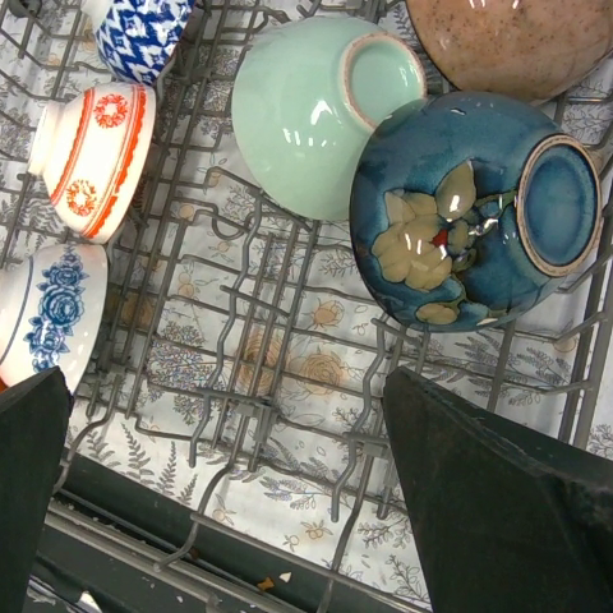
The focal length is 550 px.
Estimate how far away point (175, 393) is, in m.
0.39
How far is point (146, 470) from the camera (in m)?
0.39
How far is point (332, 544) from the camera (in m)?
0.34
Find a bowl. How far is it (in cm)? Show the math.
Pixel: (475, 220)
Edge pixels: (352, 219), (598, 201)
Apparent size = sqrt((598 - 352)**2 + (219 - 201)**2) = 247 px
Actual size ~ 10.9 cm
Distance from the camera = focal length * actual size / apparent size = 550 * 10.9 / 247 = 24.3 cm
